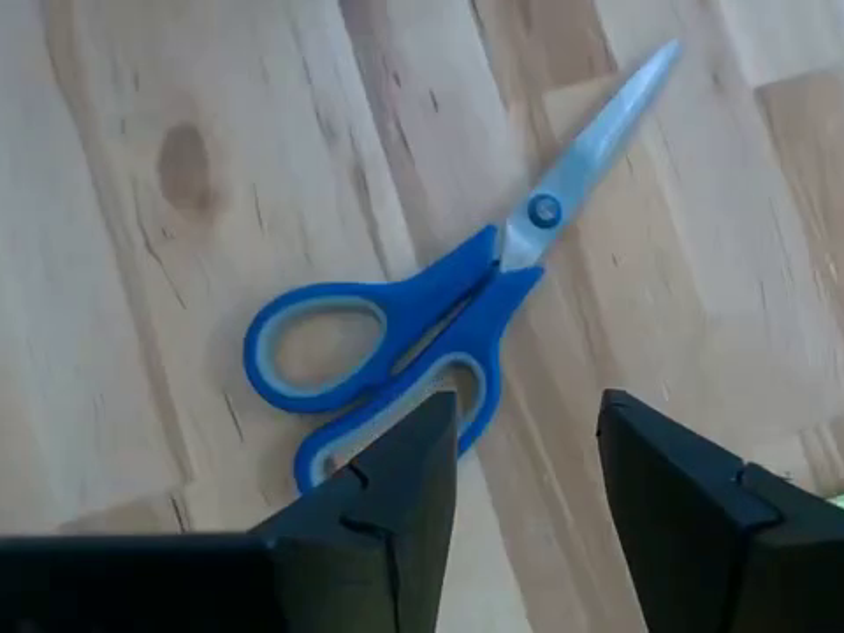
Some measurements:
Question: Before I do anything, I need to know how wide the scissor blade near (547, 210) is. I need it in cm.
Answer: Something like 1.5 cm.

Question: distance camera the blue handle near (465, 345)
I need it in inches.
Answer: 7.1 in from the camera.

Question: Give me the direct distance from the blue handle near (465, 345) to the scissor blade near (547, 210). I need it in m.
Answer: Estimated: 0.052 m.

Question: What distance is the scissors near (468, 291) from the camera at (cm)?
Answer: It's about 18.5 cm away.

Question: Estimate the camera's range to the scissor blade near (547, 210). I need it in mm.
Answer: Approximately 188 mm.

